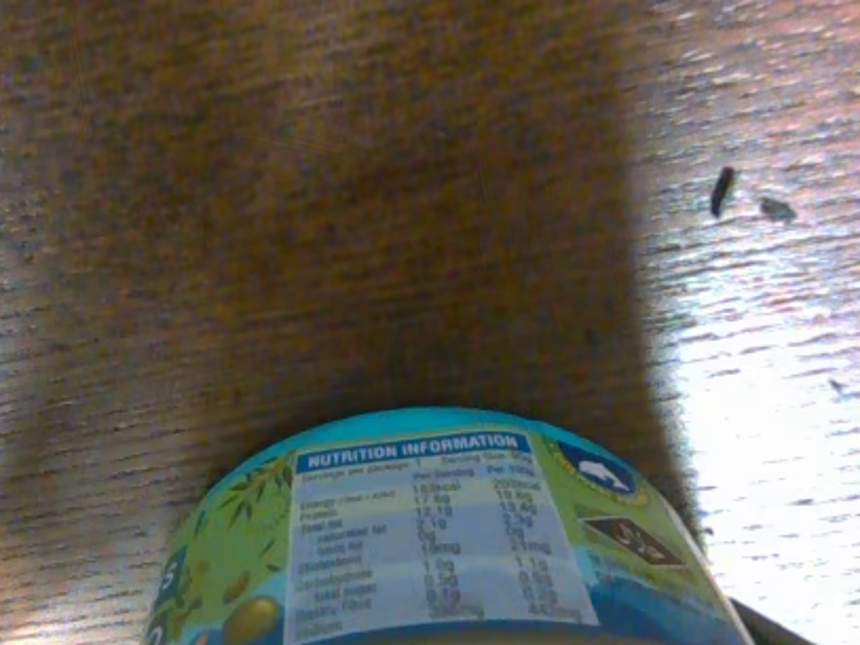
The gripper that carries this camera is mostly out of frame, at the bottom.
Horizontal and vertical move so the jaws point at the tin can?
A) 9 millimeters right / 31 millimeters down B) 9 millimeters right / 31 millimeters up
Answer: B
